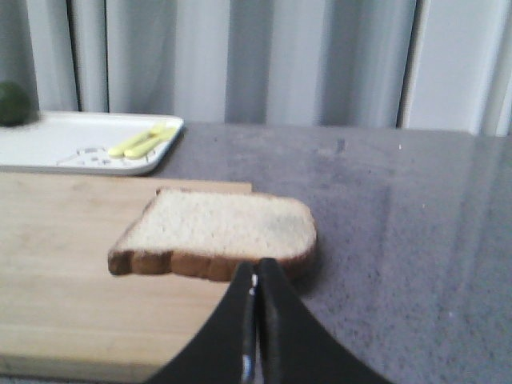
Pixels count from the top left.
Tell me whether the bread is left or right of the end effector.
left
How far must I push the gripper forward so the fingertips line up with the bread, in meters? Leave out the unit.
0.150
